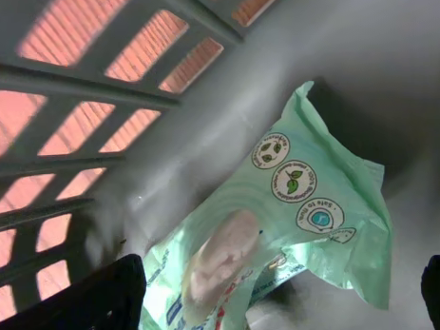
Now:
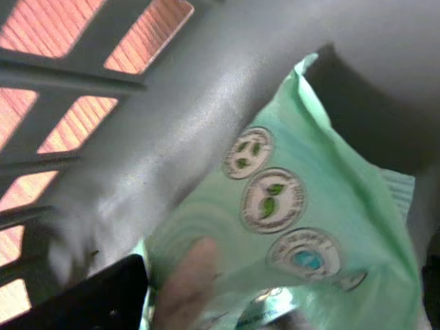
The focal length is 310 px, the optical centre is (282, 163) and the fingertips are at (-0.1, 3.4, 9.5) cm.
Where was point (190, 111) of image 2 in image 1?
[211, 123]
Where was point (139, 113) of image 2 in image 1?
[174, 123]
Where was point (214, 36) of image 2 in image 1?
[233, 67]
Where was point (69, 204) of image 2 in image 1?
[107, 198]
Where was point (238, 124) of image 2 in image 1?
[249, 133]
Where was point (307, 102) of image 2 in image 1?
[309, 115]
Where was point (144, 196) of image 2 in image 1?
[169, 191]
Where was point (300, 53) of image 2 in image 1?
[299, 81]
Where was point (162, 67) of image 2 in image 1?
[196, 89]
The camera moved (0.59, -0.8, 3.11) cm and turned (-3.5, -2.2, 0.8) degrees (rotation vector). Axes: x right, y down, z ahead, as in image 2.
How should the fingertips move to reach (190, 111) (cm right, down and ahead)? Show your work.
In image 1: (211, 123)
Lens distortion: small
Without the rotation = (211, 123) rotated by (3.5, 2.2, -0.8) degrees = (222, 105)
Parallax in x = 222 - 190 = 32 px
Pixels from centre = 222 - 282 = -60 px
Depth = (focal length * move right - pixels from centre * move ahead) / parallax = (310 * 0.59 - (-60) * 3.11) / 32 = (182.9 - (-186.6)) / 32 = 369.5 / 32 = 11.5 cm
Right of the camera = (x - centre x) * depth / focal length = (190 - 282) * 11.5 / 310 = -3.4 cm
Down from the camera = (y - centre y) * depth / focal length = (111 - 163) * 11.5 / 310 = -1.9 cm
Offset = (right, down, depth) - fingertips = (-3.4, -1.9, 11.5) - (-0.1, 3.4, 9.5) = (-3.3, -5.3, 2.0) cm
Would closing now pinch that exact spot? no
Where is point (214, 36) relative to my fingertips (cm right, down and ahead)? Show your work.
In image 1: (233, 67)
Lens distortion: small
Without the rotation = (233, 67) rotated by (3.5, 2.2, -0.8) degrees = (243, 47)
Parallax in x = 243 - 214 = 29 px
Pixels from centre = 243 - 282 = -39 px
Depth = (focal length * move right - pixels from centre * move ahead) / parallax = (310 * 0.59 - (-39) * 3.11) / 29 = (182.9 - (-121.29)) / 29 = 304.19 / 29 = 10.5 cm
Right of the camera = (x - centre x) * depth / focal length = (214 - 282) * 10.5 / 310 = -2.3 cm
Down from the camera = (y - centre y) * depth / focal length = (36 - 163) * 10.5 / 310 = -4.3 cm
Offset = (right, down, depth) - fingertips = (-2.3, -4.3, 10.5) - (-0.1, 3.4, 9.5) = (-2.2, -7.7, 1.0) cm
Would closing now pinch that exact spot? no
